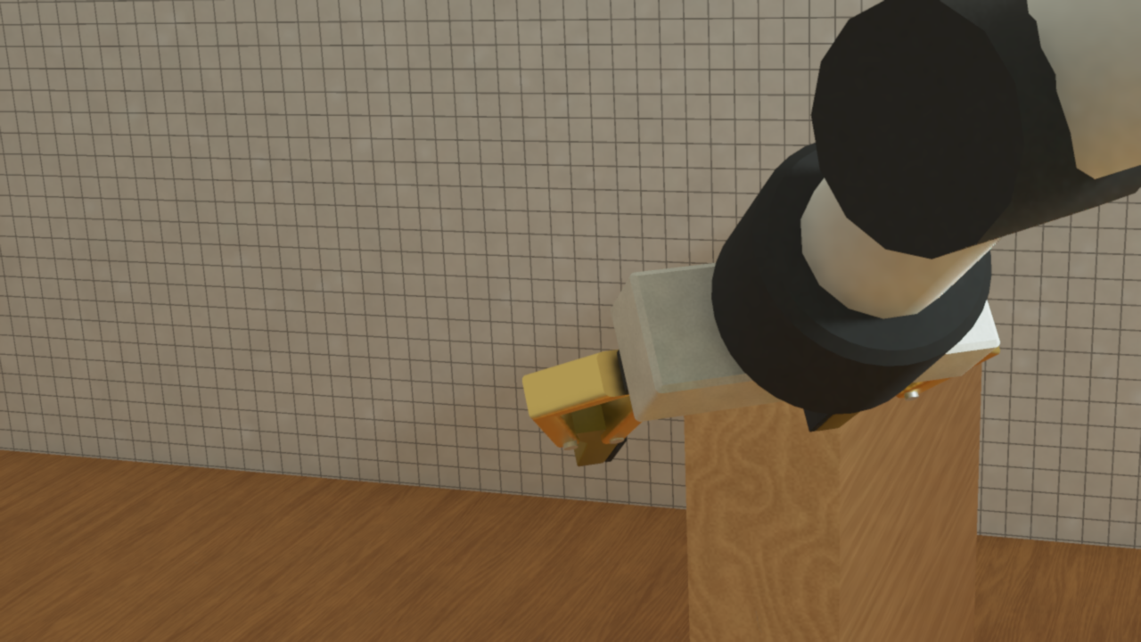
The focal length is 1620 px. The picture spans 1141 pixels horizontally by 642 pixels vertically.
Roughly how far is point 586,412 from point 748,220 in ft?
0.372

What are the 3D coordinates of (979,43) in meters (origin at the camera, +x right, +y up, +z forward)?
(0.078, 0.053, 0.310)

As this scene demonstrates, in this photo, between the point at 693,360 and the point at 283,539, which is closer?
the point at 693,360

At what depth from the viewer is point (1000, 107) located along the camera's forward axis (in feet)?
1.017

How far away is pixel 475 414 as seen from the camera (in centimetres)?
260.1

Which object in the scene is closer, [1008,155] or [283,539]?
[1008,155]

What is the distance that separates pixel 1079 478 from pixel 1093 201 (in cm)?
209.1

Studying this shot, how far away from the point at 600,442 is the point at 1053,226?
1844 millimetres

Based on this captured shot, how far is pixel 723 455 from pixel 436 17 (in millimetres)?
1340

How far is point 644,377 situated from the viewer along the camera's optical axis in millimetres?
441

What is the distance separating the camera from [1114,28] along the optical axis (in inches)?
12.04

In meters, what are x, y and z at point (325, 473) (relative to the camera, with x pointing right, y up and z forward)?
(-0.411, -0.257, 2.724)

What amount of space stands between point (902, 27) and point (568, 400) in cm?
17.9

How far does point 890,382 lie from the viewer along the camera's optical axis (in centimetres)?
41.4

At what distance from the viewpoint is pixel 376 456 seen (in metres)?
2.683

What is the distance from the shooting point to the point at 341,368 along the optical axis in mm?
2654

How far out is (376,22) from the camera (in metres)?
2.457

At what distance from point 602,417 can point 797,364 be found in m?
0.106

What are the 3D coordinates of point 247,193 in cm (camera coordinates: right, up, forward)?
(-52.1, 20.6, 261.3)

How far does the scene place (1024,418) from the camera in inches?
91.53

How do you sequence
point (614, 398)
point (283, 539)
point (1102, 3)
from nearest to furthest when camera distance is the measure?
point (1102, 3)
point (614, 398)
point (283, 539)

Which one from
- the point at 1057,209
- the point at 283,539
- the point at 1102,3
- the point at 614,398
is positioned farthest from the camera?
the point at 283,539
